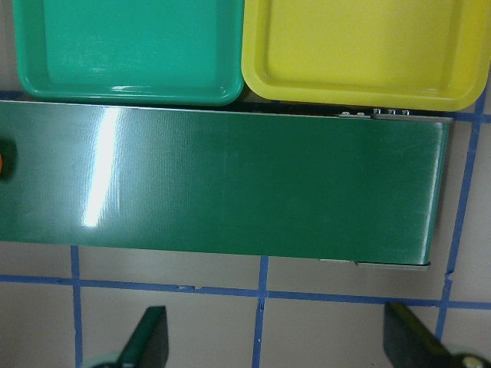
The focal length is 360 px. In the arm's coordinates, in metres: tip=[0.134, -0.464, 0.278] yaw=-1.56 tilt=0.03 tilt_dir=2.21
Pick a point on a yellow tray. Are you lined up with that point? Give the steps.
Yellow tray: at (410, 54)
Going straight down, the gripper lands at: (264, 211)
Error right in the picture ≈ 0.169 m
Error up in the picture ≈ 0.167 m
Picture right, in the arm's axes = (cos(yaw), sin(yaw)) = (cos(-1.56), sin(-1.56)) = (0.011, -1.000)
Picture up, in the arm's axes = (-sin(yaw), cos(yaw)) = (1.000, 0.011)
Move = error right * picture right + error up * picture up = 0.169 * (0.011, -1.000) + 0.167 * (1.000, 0.011) = (0.169, -0.167) m
Target = tip + move = (0.134, -0.464) + (0.169, -0.167) = (0.303, -0.631) m
Distance to move = sqrt(0.169^2 + (-0.167)^2) = 0.238 m
Lined up (within 0.02 m)? 0.238 >= 0.02, so no
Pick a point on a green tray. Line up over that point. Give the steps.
Green tray: at (163, 51)
Going straight down, the gripper lands at: (264, 211)
Error right in the picture ≈ -0.112 m
Error up in the picture ≈ 0.177 m
Picture right, in the arm's axes = (cos(yaw), sin(yaw)) = (cos(-1.56), sin(-1.56)) = (0.011, -1.000)
Picture up, in the arm's axes = (-sin(yaw), cos(yaw)) = (1.000, 0.011)
Move = error right * picture right + error up * picture up = -0.112 * (0.011, -1.000) + 0.177 * (1.000, 0.011) = (0.176, 0.114) m
Target = tip + move = (0.134, -0.464) + (0.176, 0.114) = (0.310, -0.350) m
Distance to move = sqrt(0.176^2 + 0.114^2) = 0.210 m
Lined up to begin with (within 0.02 m)? 0.210 >= 0.02, so no
